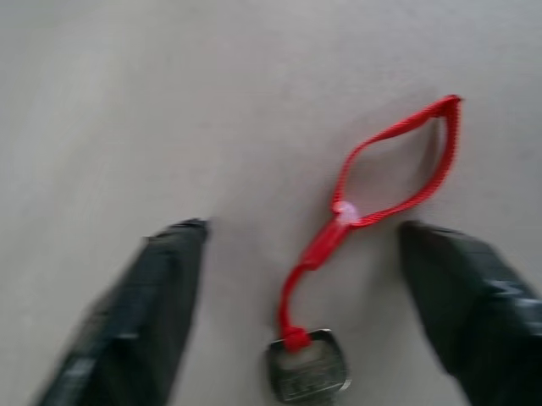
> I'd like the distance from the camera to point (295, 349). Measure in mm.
Approx. 99 millimeters
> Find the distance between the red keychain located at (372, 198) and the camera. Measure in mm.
Approx. 104 millimeters
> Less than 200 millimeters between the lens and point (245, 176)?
Yes
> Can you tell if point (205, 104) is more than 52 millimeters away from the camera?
Yes
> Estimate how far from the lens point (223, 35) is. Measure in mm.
Approx. 119 millimeters
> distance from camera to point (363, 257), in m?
Approx. 0.102 meters
